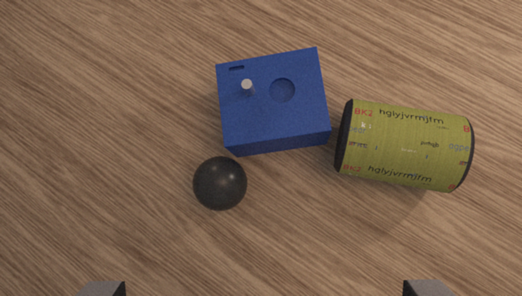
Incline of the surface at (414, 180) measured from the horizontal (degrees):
66 deg
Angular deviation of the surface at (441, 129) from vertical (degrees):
72 deg
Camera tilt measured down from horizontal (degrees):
77 deg
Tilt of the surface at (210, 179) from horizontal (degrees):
8 deg
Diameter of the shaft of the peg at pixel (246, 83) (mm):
10 mm
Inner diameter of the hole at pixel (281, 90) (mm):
25 mm
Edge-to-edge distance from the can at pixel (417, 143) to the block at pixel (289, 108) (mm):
10 mm
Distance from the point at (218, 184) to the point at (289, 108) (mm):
99 mm
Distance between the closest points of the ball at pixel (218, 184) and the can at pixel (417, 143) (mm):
89 mm
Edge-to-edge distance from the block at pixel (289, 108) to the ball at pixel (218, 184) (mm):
5 mm
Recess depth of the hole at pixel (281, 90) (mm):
6 mm
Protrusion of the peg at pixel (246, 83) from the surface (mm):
21 mm
